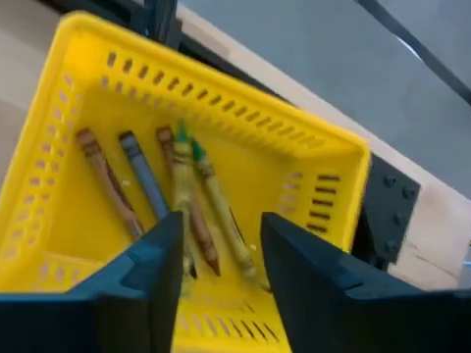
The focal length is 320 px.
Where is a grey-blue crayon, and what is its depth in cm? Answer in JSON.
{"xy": [128, 140], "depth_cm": 16.8}
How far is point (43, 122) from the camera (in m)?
0.115
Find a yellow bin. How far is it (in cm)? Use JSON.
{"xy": [119, 86], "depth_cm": 15.7}
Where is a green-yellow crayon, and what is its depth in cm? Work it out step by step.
Location: (199, 156)
Edge pixels: (192, 139), (251, 278)
Size in pixels = sqrt((251 - 192)**2 + (278 - 139)**2) = 151 px
Actual size ~ 9.1 cm
Depth = focal length * actual size / size in pixels = 320 * 9.1 / 151 = 19.3 cm
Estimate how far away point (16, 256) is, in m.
0.121
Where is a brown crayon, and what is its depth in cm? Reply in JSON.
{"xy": [86, 138], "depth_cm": 16.0}
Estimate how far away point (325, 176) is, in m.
0.179
